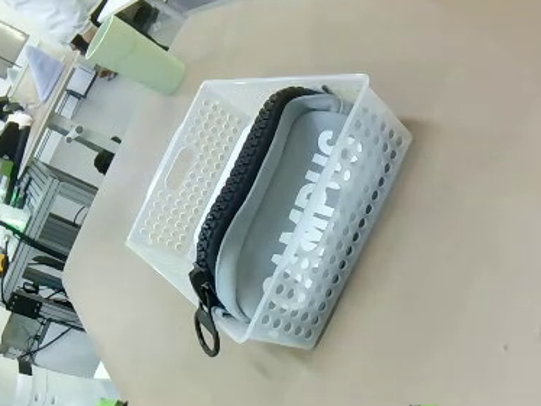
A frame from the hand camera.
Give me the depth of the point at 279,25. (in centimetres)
Around 68.3 centimetres.
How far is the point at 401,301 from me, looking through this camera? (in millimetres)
Around 358 millimetres.
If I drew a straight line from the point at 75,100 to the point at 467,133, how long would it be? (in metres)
Around 4.645 metres.
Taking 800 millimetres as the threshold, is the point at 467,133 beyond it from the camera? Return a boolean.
False
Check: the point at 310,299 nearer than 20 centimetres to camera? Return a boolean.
False
